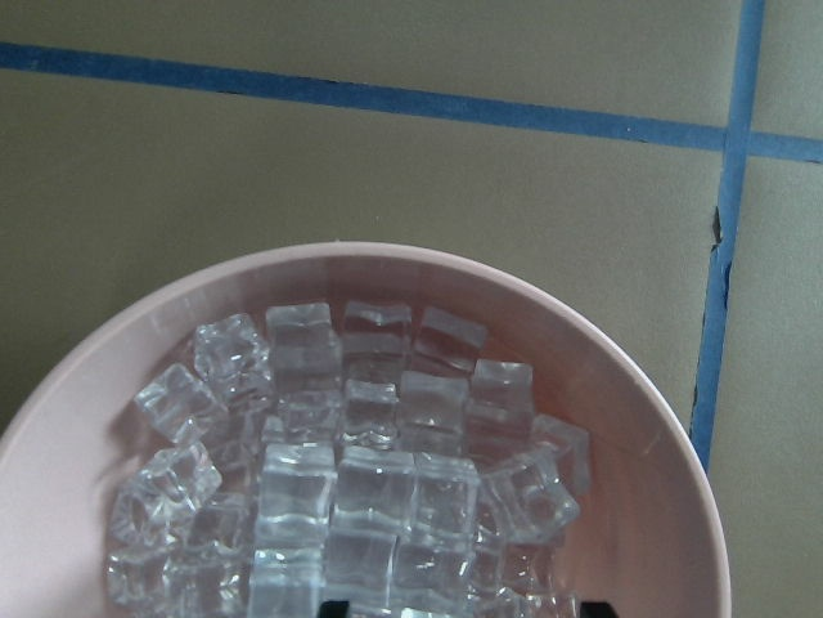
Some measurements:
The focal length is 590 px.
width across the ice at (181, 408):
2 cm
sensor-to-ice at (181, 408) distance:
19 cm
